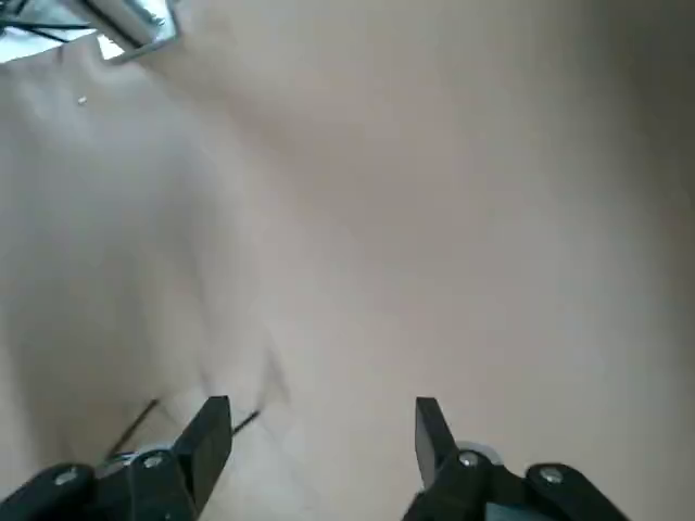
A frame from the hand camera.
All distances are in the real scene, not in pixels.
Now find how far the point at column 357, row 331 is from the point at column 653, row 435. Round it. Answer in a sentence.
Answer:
The point at column 357, row 331 lies at a distance from the point at column 653, row 435 of about 0.30 m.
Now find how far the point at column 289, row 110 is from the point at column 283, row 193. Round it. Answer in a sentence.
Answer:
The point at column 289, row 110 lies at a distance from the point at column 283, row 193 of about 0.09 m.
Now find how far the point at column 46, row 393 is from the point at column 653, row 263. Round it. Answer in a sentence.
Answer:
The point at column 46, row 393 lies at a distance from the point at column 653, row 263 of about 0.64 m.
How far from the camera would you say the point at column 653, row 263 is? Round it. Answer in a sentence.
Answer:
From the viewpoint of this photo, the point at column 653, row 263 is 0.40 m away.
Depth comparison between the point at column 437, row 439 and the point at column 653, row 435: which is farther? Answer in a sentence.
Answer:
For the point at column 437, row 439 versus the point at column 653, row 435, the deeper object is the point at column 653, row 435.
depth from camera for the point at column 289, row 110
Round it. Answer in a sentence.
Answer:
In camera coordinates, the point at column 289, row 110 has a depth of 0.43 m.
